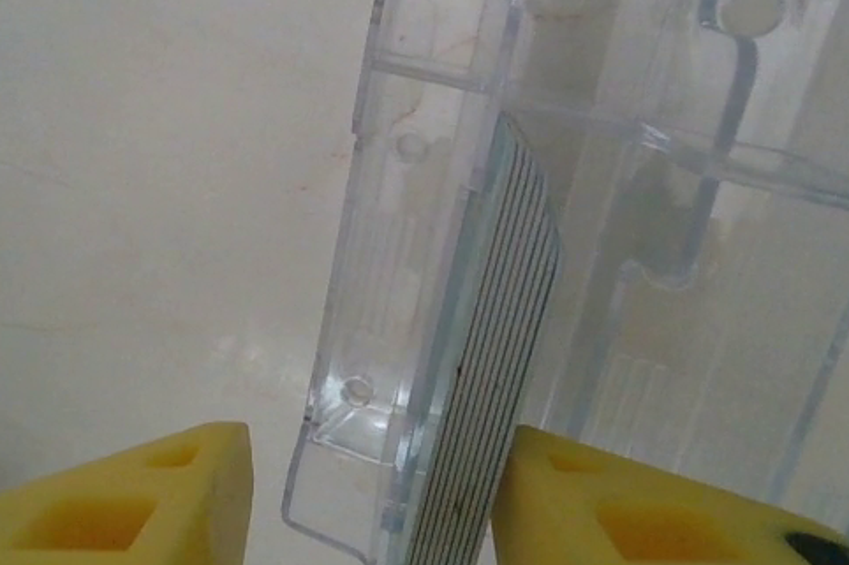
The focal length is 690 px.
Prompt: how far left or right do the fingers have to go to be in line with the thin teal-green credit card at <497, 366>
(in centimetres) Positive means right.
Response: +1.5

